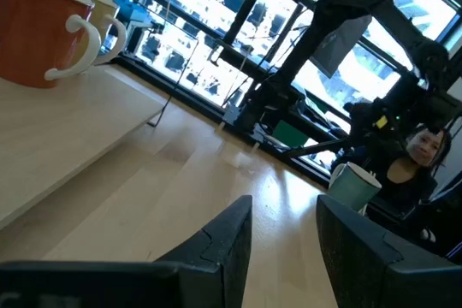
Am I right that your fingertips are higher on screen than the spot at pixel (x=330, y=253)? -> Yes.
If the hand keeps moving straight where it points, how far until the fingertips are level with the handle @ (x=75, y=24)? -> 254 mm more.
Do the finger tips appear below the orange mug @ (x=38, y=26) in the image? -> Yes.
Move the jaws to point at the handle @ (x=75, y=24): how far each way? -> Jog 222 mm to the left and 92 mm up.
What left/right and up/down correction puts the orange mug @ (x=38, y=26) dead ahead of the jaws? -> 256 mm to the left and 87 mm up should do it.
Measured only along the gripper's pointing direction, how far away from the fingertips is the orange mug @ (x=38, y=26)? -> Looks like 241 mm.
